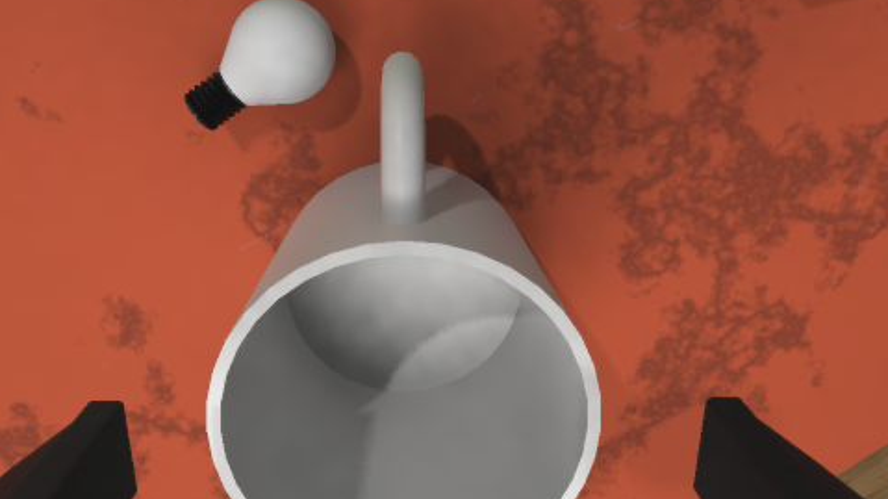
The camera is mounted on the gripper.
Gripper pointing at the bulb at column 267, row 62 with under 3 cm of offset from its axis?
Answer:
no
L/R offset to the spot at pixel column 165, row 243 from the tips?
Answer:
9 cm to the left.
Which side of the fingers is the spot at pixel column 282, row 25 on, and how far over?
Answer:
Just about 4 cm to the left.
